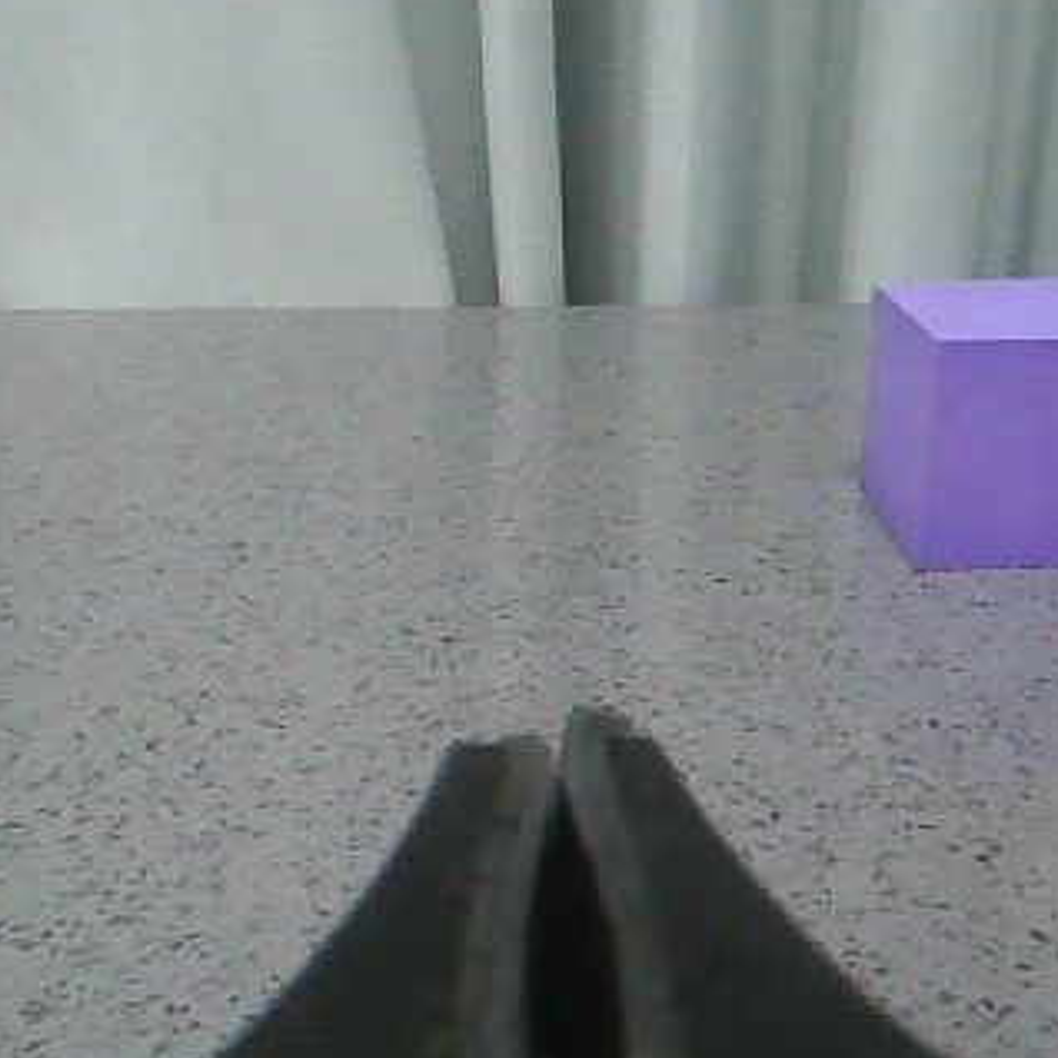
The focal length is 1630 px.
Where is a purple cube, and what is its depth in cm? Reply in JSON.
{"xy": [1023, 400], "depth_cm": 39.1}
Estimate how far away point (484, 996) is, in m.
0.081
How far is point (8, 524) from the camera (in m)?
0.440
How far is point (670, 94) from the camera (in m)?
0.647
